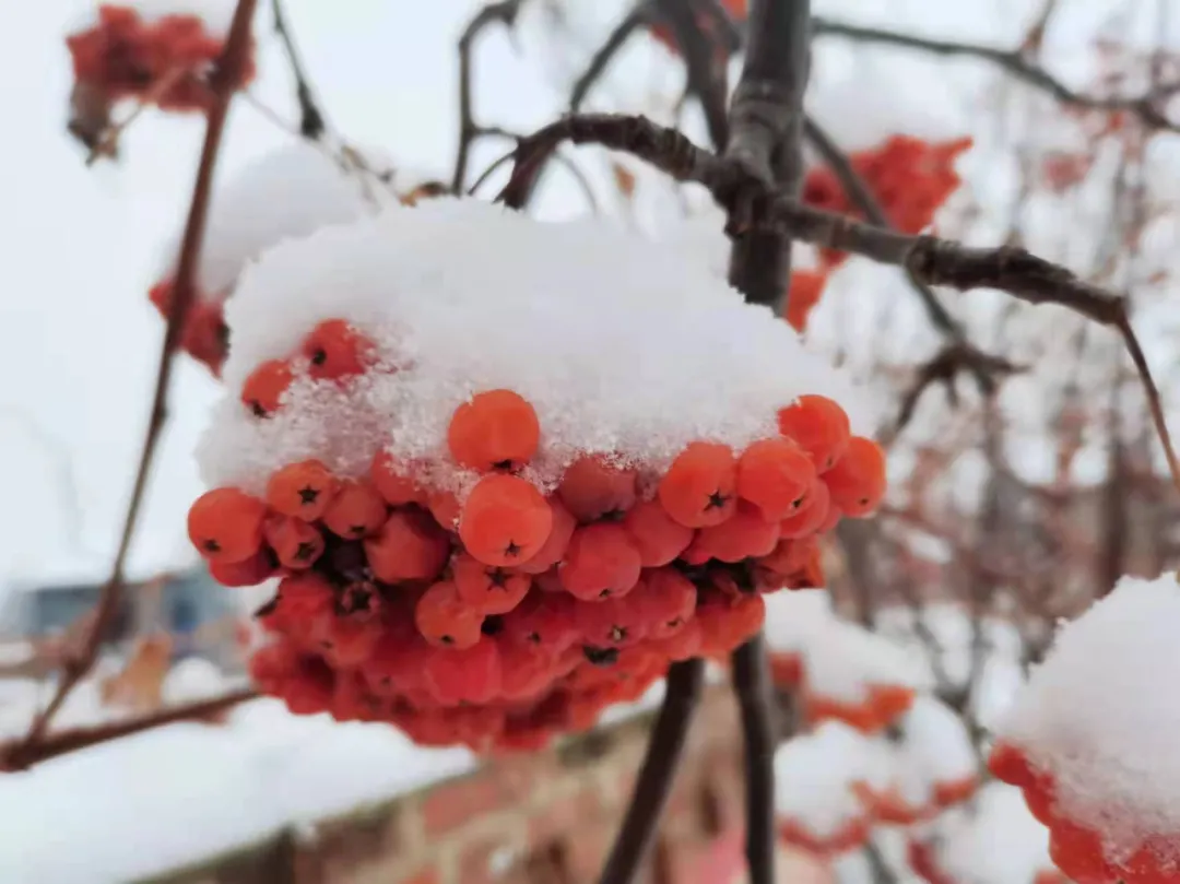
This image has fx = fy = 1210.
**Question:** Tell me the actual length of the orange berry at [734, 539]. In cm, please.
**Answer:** 1.1

